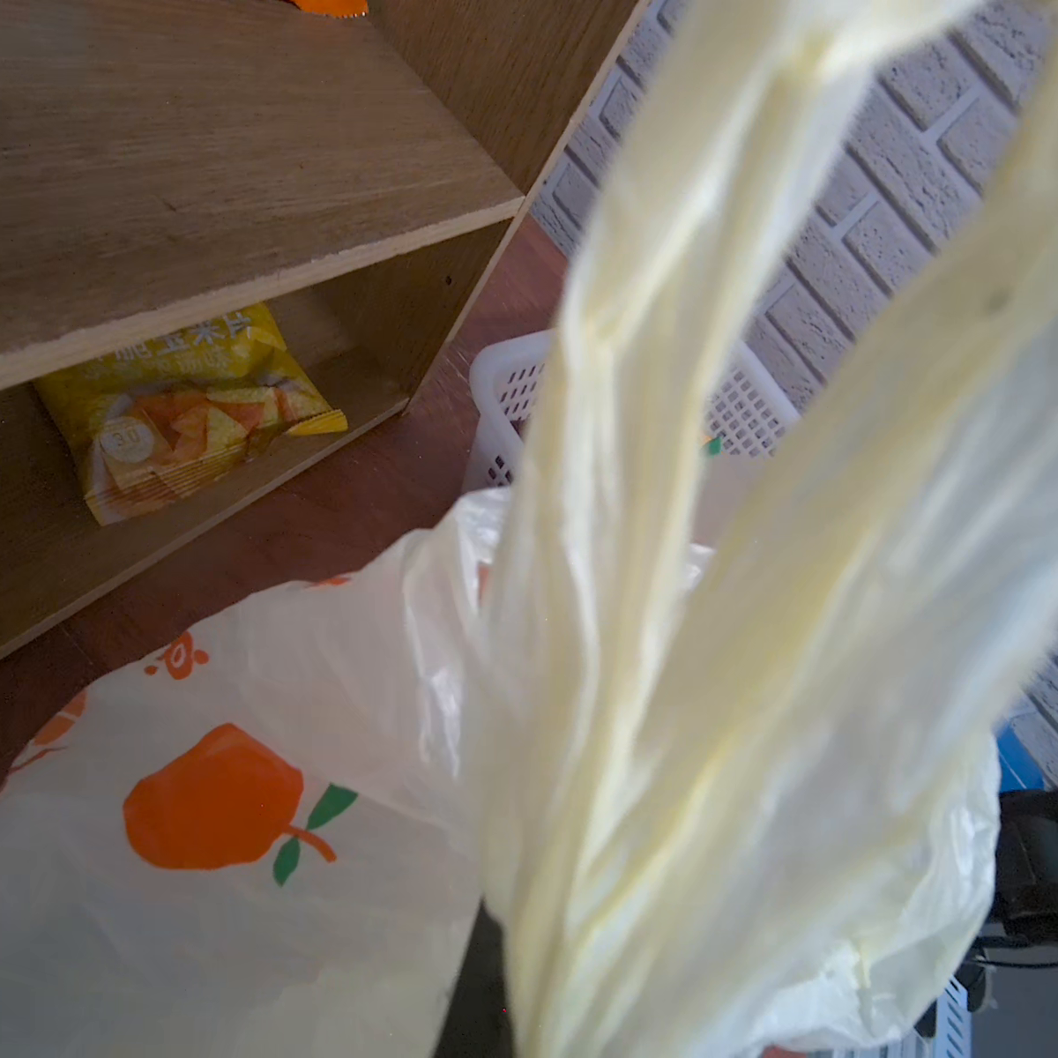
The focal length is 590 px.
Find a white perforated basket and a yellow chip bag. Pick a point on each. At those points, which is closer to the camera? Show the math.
White perforated basket: pixel (505, 361), depth ≈ 35.3 cm
Yellow chip bag: pixel (170, 409), depth ≈ 28.8 cm
Comparison: 28.8 < 35.3
Answer: yellow chip bag
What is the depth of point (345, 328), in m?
0.412
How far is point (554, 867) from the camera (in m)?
0.065
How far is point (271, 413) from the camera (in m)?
0.317
